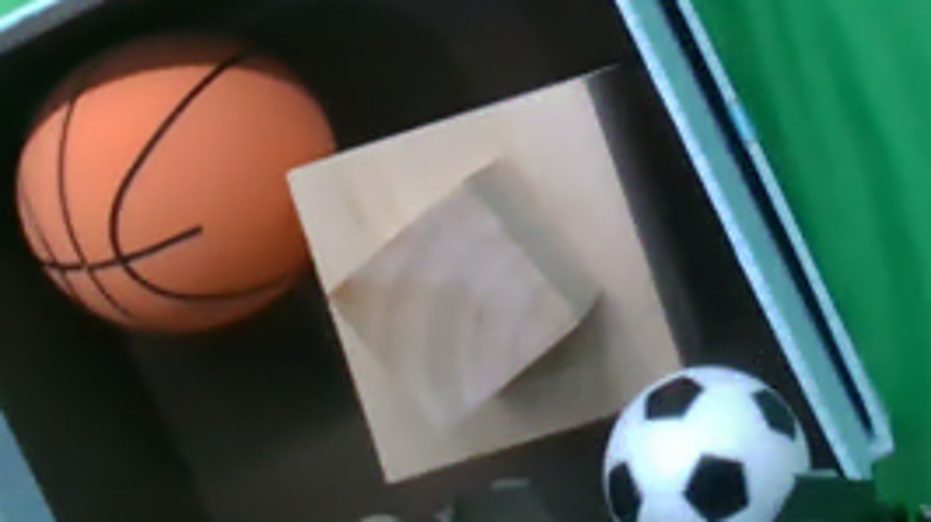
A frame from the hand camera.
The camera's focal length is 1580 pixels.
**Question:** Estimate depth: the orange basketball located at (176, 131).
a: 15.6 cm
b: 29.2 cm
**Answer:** b

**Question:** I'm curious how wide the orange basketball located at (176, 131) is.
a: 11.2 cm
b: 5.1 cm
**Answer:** b

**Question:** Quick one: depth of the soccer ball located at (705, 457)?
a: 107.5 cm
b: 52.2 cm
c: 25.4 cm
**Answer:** c

